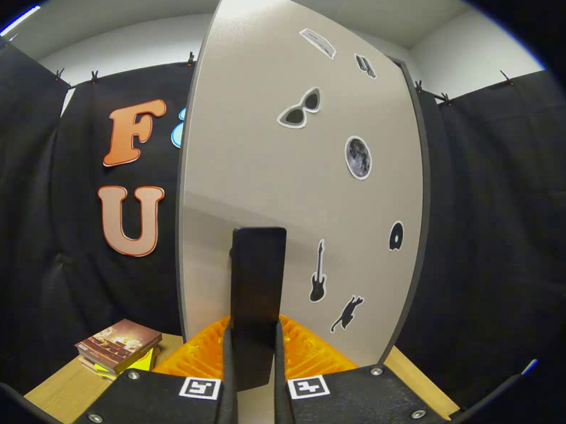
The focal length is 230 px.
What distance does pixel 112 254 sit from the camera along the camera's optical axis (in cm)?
68.4

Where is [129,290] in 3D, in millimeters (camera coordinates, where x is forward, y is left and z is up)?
(687, 559, -333)

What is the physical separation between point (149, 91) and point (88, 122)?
1.068 feet

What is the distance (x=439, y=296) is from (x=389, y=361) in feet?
1.501

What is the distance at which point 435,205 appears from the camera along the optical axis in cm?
85.5

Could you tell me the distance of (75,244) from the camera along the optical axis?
0.652m

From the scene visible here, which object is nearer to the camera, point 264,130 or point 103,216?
point 264,130

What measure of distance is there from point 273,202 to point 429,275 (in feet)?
3.223

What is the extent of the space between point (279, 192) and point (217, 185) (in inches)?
1.91

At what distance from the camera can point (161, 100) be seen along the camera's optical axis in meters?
0.753

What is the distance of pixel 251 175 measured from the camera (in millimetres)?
158

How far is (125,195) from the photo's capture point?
701mm

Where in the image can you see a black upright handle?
[258, 268]

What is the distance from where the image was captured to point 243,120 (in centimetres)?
15.3

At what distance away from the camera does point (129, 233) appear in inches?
27.39

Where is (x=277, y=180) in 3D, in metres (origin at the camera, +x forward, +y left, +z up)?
(0.172, 0.003, 0.027)

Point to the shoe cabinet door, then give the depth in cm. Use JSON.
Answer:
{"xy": [293, 189], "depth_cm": 18.1}

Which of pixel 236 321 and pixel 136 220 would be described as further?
pixel 136 220

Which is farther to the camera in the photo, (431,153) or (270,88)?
(431,153)
